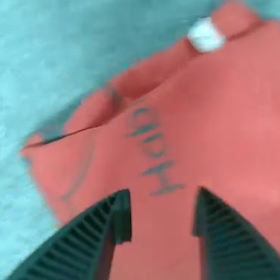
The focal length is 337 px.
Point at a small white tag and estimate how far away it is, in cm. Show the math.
Pixel: (205, 35)
Edge pixels: (195, 23), (214, 49)
Size in the image = √((214 − 195)² + (49 − 23)²) = 32 px
Physical size ≈ 1.6 cm
Distance = focal length × physical size ÷ size in the image = 337 × 1.6 ÷ 32 = 16.9 cm
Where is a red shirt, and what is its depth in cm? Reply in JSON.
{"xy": [248, 133], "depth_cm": 17.5}
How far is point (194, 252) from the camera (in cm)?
19.7
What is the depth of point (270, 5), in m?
0.163
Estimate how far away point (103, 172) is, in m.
0.184
